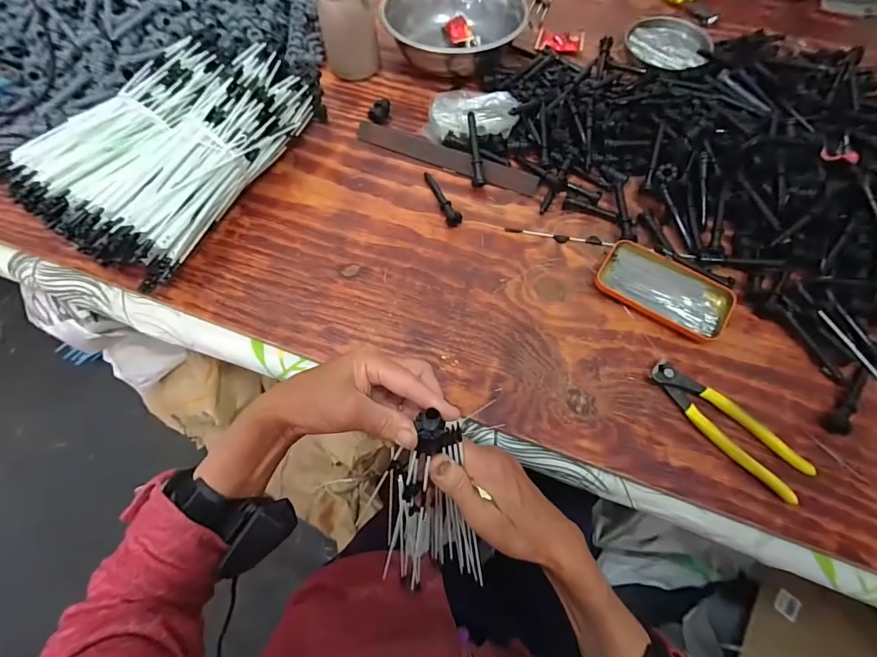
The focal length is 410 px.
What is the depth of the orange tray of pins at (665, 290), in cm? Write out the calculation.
Edge pixels: (603, 259), (728, 321)
True size parallel to the image plane ~ 15.9 cm
Size in pixels = sqrt((728 - 603)**2 + (321 - 259)**2) = 140 px
Distance from the camera = focal length * true size / size in pixels = 410 * 15.9 / 140 = 46.6 cm
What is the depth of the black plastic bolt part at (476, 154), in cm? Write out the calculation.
Edge pixels: (474, 112), (479, 188)
True size parallel to the image plane ~ 9.9 cm
Size in pixels = sqrt((479 - 474)**2 + (188 - 112)**2) = 76 px
Distance from the camera = focal length * true size / size in pixels = 410 * 9.9 / 76 = 53.4 cm
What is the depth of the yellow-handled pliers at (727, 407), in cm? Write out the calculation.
Edge pixels: (649, 377), (795, 494)
True size parallel to the image plane ~ 18.7 cm
Size in pixels = sqrt((795 - 649)**2 + (494 - 377)**2) = 187 px
Distance from the camera = focal length * true size / size in pixels = 410 * 18.7 / 187 = 41.0 cm
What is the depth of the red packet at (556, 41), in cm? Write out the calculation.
Edge pixels: (536, 39), (583, 44)
True size parallel to the image plane ~ 7.7 cm
Size in pixels = sqrt((583 - 536)**2 + (44 - 39)**2) = 47 px
Distance from the camera = focal length * true size / size in pixels = 410 * 7.7 / 47 = 67.2 cm
